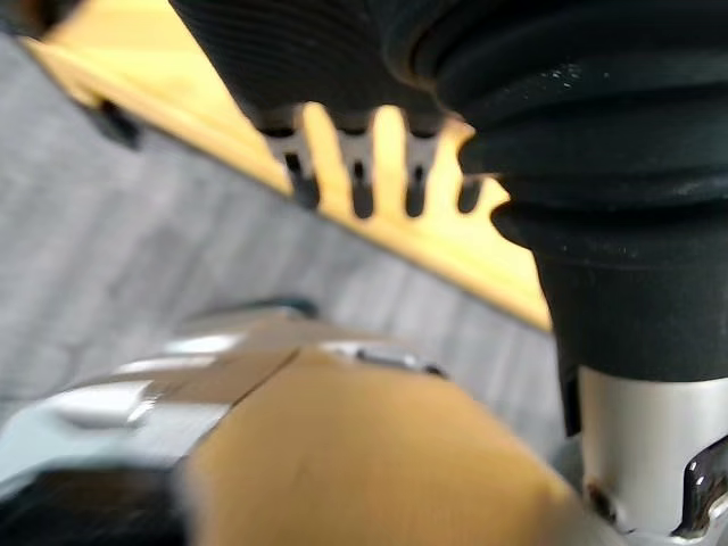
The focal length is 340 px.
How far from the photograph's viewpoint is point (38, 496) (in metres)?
0.097

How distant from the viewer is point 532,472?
0.354 ft

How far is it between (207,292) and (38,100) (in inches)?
13.65

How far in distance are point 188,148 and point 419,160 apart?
0.495 meters

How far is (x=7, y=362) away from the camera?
1.391 ft

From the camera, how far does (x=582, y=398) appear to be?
7.6cm

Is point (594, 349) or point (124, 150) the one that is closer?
point (594, 349)

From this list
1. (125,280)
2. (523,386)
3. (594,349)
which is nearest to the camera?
(594,349)

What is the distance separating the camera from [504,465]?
11.0 centimetres

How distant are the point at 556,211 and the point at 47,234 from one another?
0.609m

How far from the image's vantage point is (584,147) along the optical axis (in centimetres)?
5.2

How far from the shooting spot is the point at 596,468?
8.1cm

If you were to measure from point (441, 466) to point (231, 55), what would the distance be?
129 mm

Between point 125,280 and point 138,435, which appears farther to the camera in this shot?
point 125,280

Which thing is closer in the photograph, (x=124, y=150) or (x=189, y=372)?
(x=189, y=372)

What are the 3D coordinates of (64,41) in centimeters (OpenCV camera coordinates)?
(-28.1, -21.7, 30.6)

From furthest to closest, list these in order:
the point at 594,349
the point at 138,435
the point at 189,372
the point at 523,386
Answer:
1. the point at 523,386
2. the point at 189,372
3. the point at 138,435
4. the point at 594,349

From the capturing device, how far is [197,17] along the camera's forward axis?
0.248 ft

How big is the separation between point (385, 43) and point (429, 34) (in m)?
0.011

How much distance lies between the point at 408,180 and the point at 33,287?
0.540m

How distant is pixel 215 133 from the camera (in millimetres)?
345

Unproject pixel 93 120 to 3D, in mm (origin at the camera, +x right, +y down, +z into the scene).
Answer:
(-365, -210, 445)

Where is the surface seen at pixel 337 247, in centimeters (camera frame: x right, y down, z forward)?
(-6.1, -5.7, 55.5)
